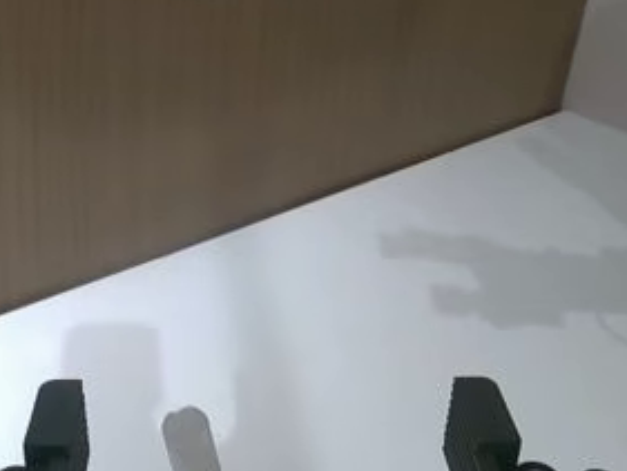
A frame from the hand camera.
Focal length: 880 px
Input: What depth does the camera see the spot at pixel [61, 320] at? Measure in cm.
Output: Approximately 52 centimetres.
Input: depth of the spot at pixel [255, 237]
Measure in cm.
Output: Approximately 63 centimetres.
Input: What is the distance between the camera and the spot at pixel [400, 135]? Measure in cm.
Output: Approximately 75 centimetres.
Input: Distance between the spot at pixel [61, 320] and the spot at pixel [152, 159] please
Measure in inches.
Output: Approximately 5 inches.
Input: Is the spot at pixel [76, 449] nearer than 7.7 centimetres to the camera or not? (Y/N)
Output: N.
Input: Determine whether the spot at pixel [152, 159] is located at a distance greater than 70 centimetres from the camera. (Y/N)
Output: N.
